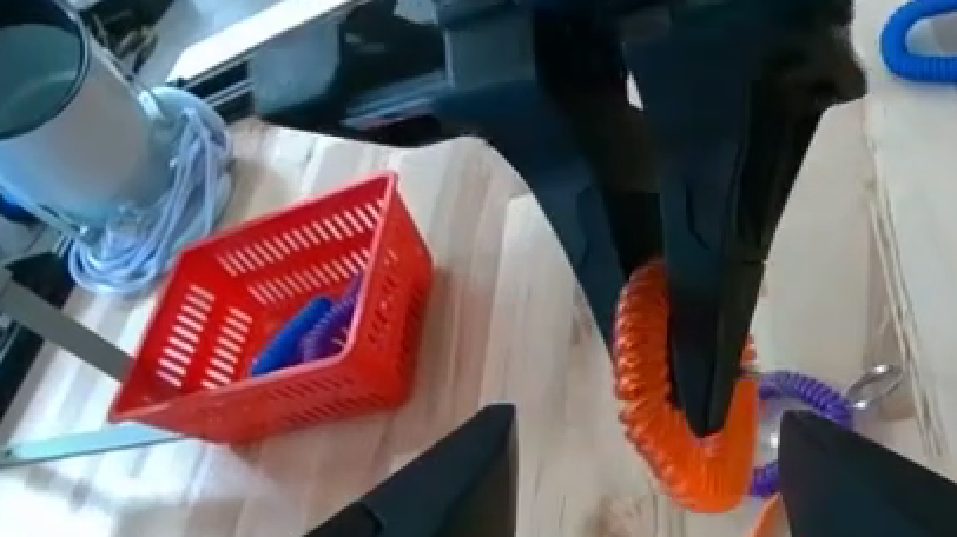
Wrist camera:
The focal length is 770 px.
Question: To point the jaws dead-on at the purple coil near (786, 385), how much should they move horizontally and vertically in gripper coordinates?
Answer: Right by 64mm and down by 60mm

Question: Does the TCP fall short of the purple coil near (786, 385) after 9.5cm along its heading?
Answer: Yes

